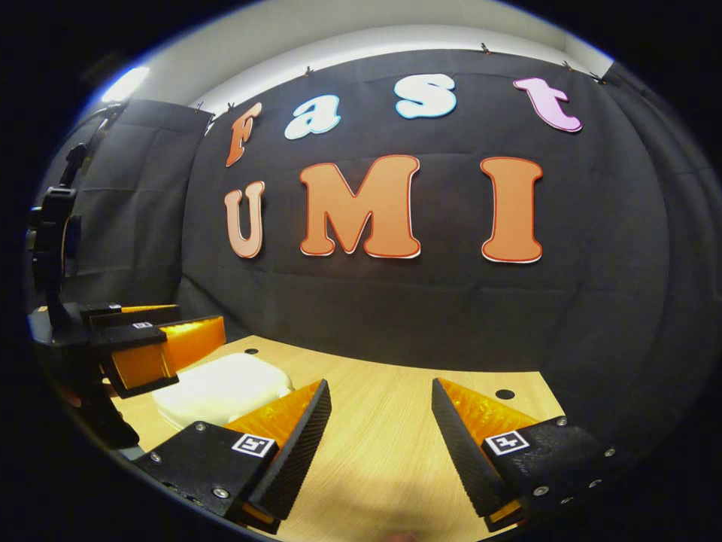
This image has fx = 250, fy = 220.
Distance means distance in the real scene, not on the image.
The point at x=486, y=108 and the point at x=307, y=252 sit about 27.0 inches from each other.
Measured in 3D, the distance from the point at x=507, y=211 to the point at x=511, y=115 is 12.2 inches.
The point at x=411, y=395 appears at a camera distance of 19.7 inches.
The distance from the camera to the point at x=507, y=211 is 18.2 inches.
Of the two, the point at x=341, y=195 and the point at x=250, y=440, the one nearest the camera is the point at x=250, y=440.
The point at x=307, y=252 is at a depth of 27.1 inches.
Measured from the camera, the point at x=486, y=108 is 16.6 inches away.
